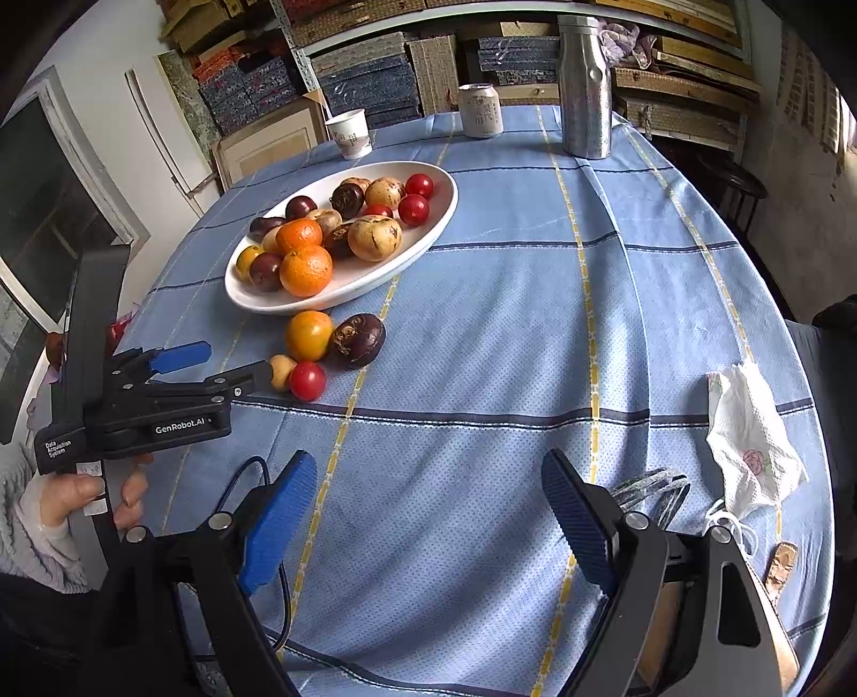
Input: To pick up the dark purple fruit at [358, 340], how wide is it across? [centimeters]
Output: 4.1 centimeters
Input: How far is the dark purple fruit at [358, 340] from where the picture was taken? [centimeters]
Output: 22.1 centimeters
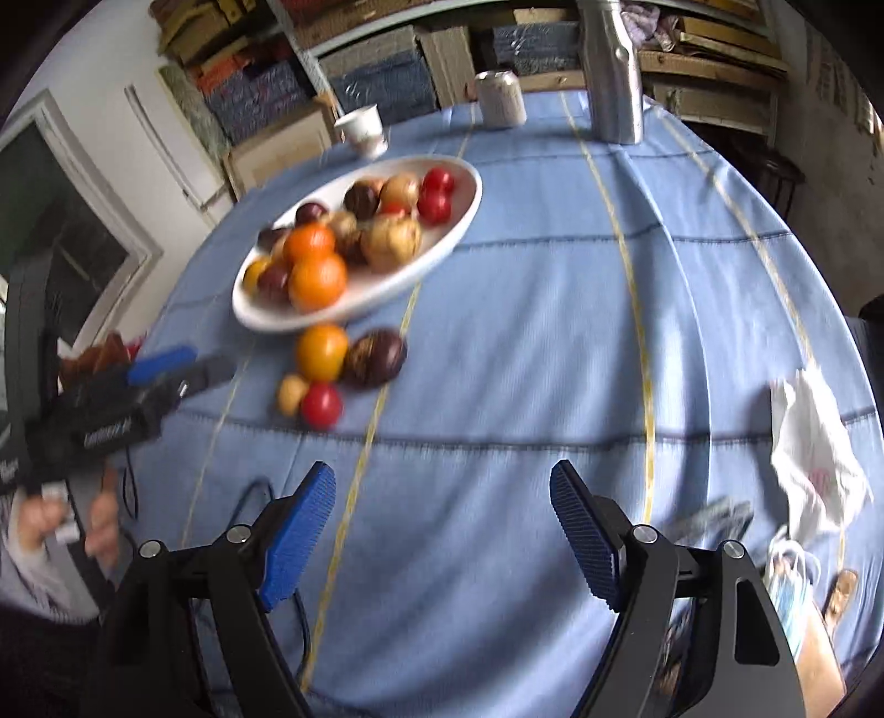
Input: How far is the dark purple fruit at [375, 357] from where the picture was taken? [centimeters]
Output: 20.2 centimeters
